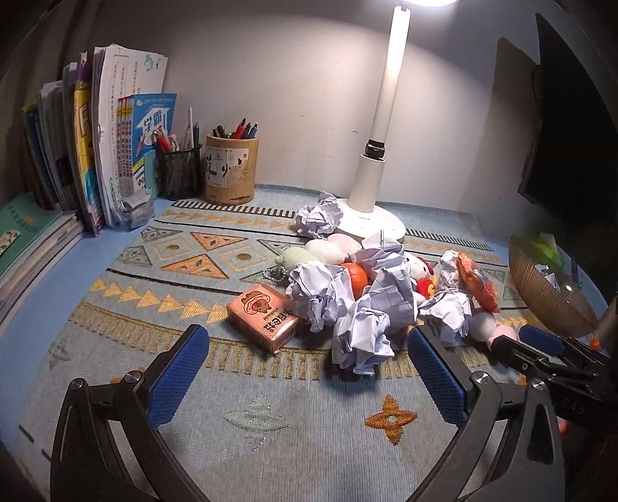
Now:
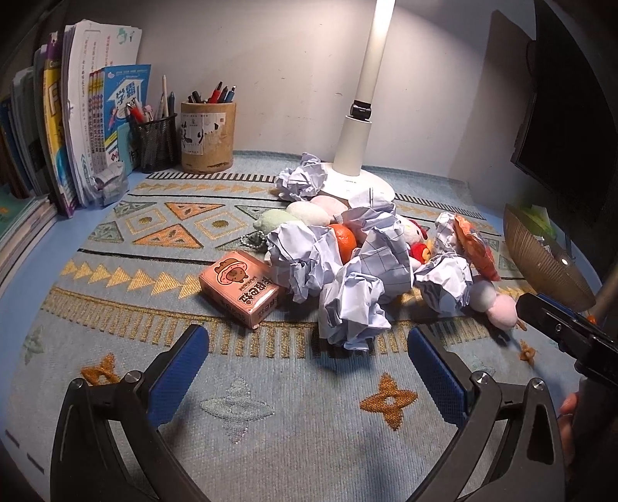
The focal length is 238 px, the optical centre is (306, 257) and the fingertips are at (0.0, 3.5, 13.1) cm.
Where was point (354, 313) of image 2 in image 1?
[363, 343]
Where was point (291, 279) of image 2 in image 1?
[310, 312]
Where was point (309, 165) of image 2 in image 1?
[326, 204]
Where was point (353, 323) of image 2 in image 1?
[362, 351]
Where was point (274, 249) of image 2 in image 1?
[296, 285]
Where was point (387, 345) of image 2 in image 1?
[391, 371]
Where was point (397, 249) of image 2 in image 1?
[403, 287]
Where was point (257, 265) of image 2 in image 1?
[279, 298]
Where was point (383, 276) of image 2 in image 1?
[390, 311]
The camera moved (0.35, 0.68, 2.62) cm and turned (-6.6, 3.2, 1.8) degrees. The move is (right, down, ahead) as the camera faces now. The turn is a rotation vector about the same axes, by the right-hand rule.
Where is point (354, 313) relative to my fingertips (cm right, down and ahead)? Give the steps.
In image 1: (363, 343)
Lens distortion: small
Corrected for the turn = (363, 343) rotated by (6.6, -3.2, -1.8) degrees = (350, 311)
Parallax in x = 350 - 354 = -4 px, too small to triangulate
Depth by eye ≈ 13.6 cm
Right of the camera ≈ 2.9 cm
Down from the camera ≈ 3.3 cm
From the fingertips = (right, down, depth) - fingertips = (2.9, 3.3, 13.6) - (0.0, 3.5, 13.1) = (2.9, -0.2, 0.5) cm
Between the fingers? maybe
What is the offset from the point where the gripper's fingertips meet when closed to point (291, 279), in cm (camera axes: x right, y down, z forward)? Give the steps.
In image 1: (310, 312)
Lens distortion: small
Corrected for the turn = (310, 312) rotated by (6.6, -3.2, -1.8) degrees = (298, 284)
Parallax in x = 298 - 291 = 7 px, too small to triangulate
Depth by eye ≈ 16.5 cm
Right of the camera = (x - centre x) · depth / focal length = (291 - 306) · 16.5 / 238 = -1.0 cm
Down from the camera = (y - centre y) · depth / focal length = (279 - 257) · 16.5 / 238 = 1.5 cm
From the fingertips = (right, down, depth) - fingertips = (-1.0, 1.5, 16.5) - (0.0, 3.5, 13.1) = (-1.0, -2.0, 3.4) cm
Between the fingers? no
